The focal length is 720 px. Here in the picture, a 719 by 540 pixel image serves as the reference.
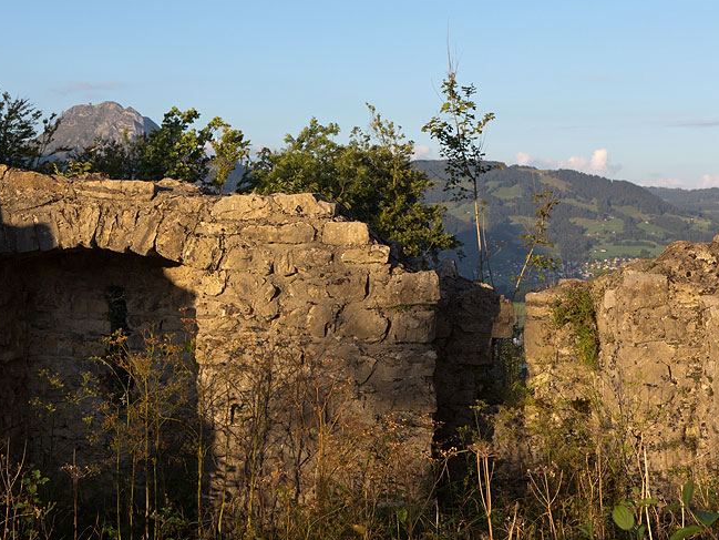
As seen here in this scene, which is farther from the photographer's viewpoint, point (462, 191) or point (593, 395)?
point (462, 191)

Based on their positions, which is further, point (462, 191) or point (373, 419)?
point (462, 191)

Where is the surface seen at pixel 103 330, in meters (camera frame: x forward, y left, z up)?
(6.46, 2.28, -0.54)

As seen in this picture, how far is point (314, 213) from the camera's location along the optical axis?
5.35 meters

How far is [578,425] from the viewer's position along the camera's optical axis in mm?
5789

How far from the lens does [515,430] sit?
19.6 feet

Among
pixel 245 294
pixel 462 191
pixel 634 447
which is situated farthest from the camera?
pixel 462 191

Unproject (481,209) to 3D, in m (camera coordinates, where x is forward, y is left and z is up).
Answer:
(10.37, -1.77, 0.89)

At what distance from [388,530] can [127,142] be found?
695 inches

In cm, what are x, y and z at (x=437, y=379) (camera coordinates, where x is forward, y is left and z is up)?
(616, -67, -95)

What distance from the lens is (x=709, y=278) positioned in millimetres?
5301

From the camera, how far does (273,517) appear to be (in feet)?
14.8

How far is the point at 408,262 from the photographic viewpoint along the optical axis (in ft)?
19.2

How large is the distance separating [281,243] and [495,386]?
2348 mm

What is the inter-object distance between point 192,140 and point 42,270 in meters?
11.9

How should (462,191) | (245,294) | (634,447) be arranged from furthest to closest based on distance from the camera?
(462,191) > (245,294) > (634,447)

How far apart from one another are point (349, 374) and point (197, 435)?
49.6 inches

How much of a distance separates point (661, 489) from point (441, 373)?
6.45 feet

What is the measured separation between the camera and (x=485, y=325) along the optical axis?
20.4 feet

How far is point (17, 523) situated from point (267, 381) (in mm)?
1910

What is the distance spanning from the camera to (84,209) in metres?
5.59

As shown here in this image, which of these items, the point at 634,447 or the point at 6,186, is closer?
the point at 634,447

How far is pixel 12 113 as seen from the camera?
727 inches
